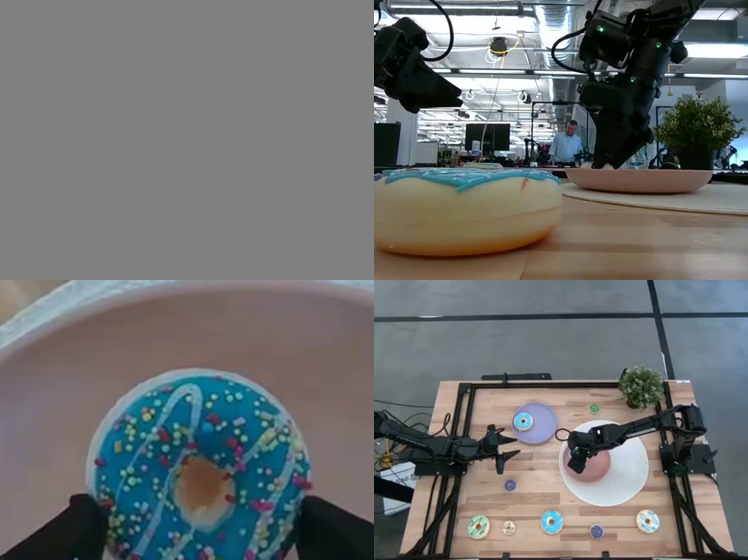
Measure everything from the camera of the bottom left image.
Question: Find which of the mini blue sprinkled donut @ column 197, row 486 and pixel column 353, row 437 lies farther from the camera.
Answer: pixel column 353, row 437

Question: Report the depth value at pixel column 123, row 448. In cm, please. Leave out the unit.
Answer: 10.0

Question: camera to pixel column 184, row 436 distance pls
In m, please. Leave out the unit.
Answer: 0.101

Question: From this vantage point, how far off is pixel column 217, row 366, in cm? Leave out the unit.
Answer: 12.1

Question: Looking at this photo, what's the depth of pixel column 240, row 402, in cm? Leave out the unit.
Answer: 10.1

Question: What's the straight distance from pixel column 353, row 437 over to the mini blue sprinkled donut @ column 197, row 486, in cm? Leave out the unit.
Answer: 4.4

